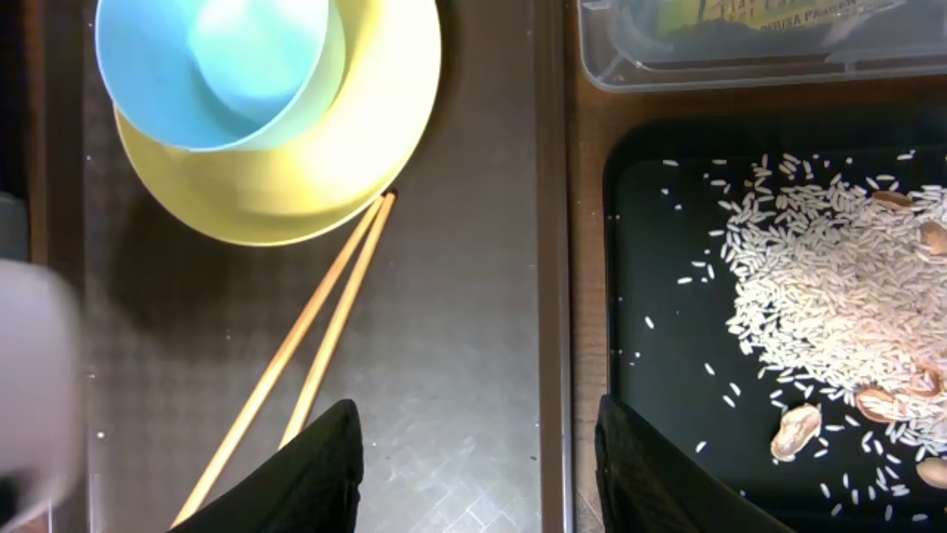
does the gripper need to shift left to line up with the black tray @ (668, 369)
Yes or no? no
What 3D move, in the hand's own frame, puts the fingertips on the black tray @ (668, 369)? right: 9.4 cm, down: 7.0 cm and forward: 11.6 cm
